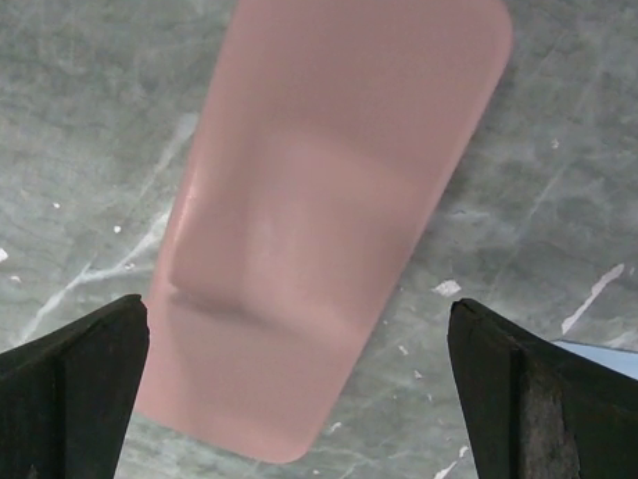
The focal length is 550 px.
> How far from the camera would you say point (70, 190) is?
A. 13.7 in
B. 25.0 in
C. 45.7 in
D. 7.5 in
D. 7.5 in
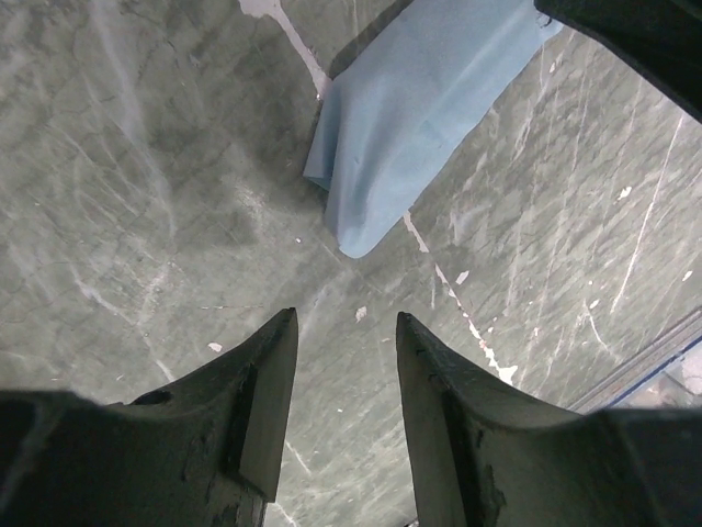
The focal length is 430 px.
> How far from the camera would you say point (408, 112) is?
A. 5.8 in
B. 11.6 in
A. 5.8 in
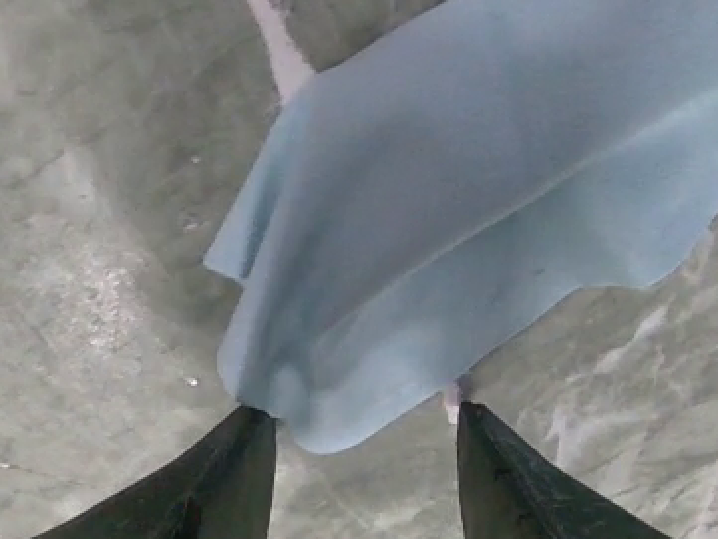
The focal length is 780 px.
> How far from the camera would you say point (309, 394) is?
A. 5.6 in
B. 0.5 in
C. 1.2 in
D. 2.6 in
A. 5.6 in
